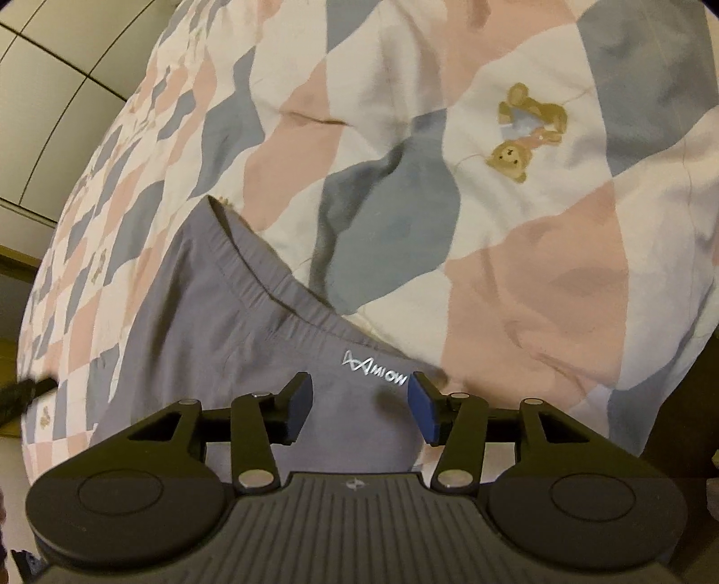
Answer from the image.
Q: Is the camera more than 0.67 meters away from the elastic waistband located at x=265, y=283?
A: No
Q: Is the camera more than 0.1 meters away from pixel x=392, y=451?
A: Yes
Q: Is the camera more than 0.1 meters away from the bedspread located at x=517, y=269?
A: Yes
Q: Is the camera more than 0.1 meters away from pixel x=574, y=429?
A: No
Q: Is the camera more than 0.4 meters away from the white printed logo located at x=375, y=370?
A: No
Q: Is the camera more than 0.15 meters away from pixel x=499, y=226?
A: Yes
